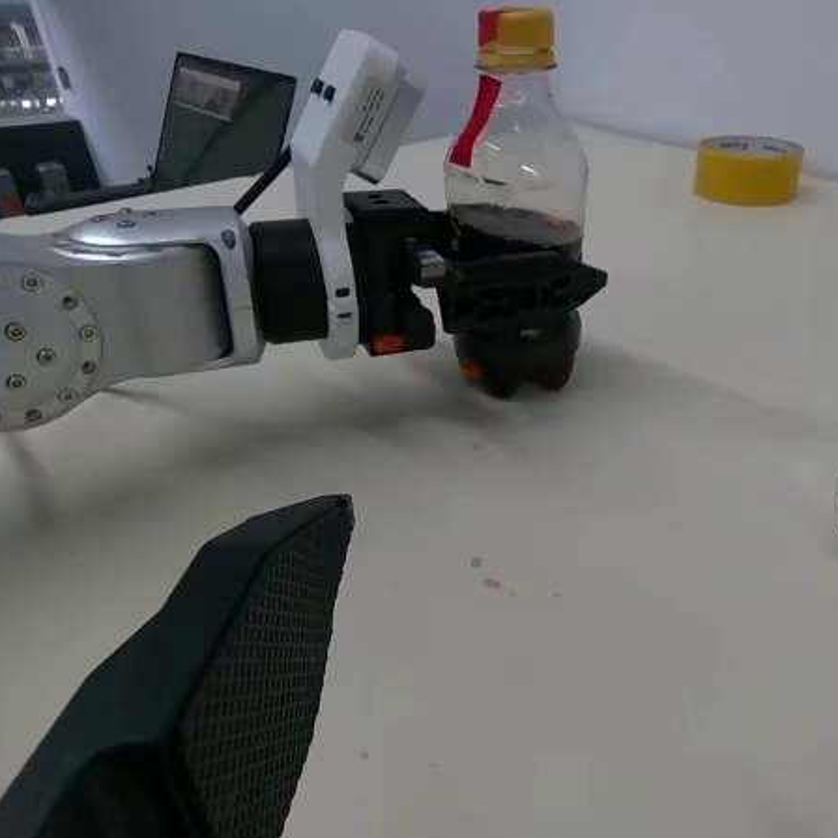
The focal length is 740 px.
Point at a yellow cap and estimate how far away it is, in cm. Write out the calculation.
Position in the image: (515, 34)
Edge pixels: (479, 39), (552, 39)
Size in pixels = 552 - 479 = 73 px
Physical size ≈ 3.0 cm
Depth = focal length · physical size / size in pixels = 740 · 3.0 / 73 = 30.4 cm
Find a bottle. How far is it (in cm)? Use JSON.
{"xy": [519, 161], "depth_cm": 31.3}
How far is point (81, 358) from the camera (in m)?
0.263
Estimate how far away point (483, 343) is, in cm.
34.1
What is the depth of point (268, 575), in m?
0.074
